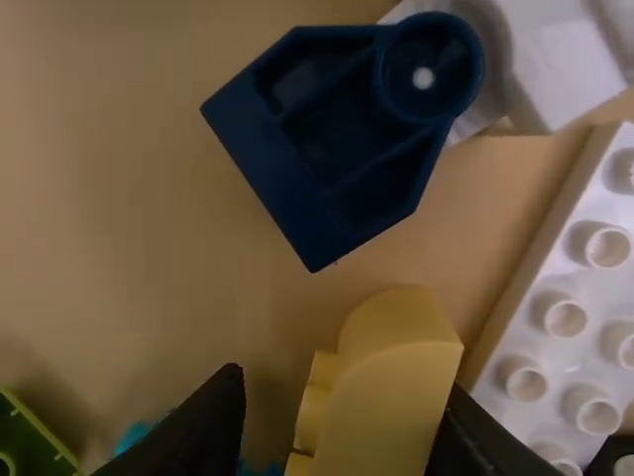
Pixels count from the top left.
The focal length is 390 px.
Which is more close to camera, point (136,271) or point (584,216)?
Point (584,216).
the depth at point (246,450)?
About 4.3 inches.
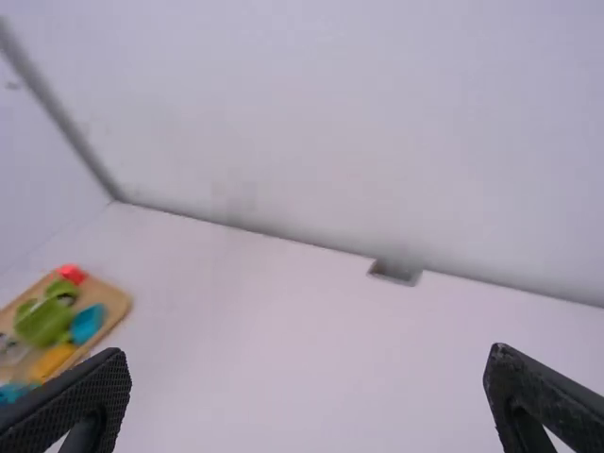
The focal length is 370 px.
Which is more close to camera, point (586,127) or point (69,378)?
Point (69,378).
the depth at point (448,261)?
About 18.2 inches.
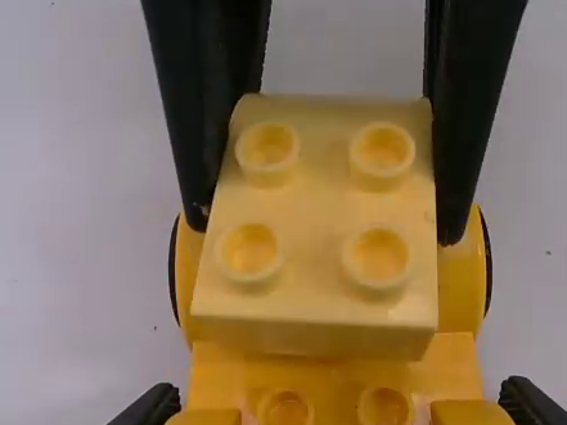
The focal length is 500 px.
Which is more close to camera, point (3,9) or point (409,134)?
Point (409,134).
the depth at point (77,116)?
About 6.2 inches.
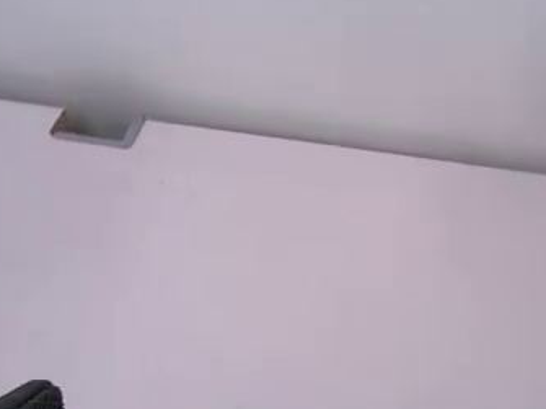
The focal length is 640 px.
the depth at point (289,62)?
About 18.0 inches.
